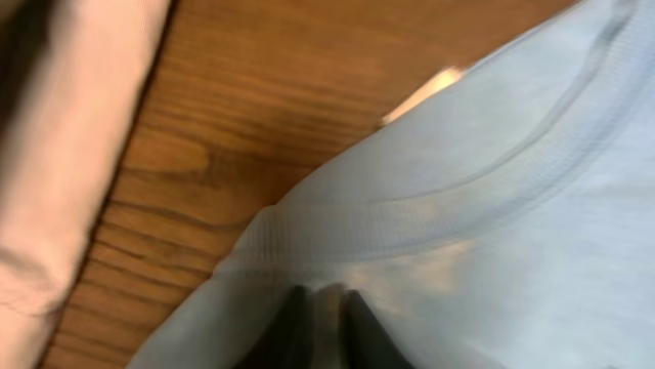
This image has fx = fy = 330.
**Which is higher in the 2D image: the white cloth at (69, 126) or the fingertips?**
The white cloth at (69, 126) is higher in the 2D image.

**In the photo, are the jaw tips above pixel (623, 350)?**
Yes.

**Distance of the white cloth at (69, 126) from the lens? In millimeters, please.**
Around 104 mm.

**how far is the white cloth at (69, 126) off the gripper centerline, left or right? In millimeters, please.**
About 81 mm to the left, I think.

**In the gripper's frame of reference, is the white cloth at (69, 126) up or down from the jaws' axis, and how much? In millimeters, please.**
Around 43 mm up, I think.

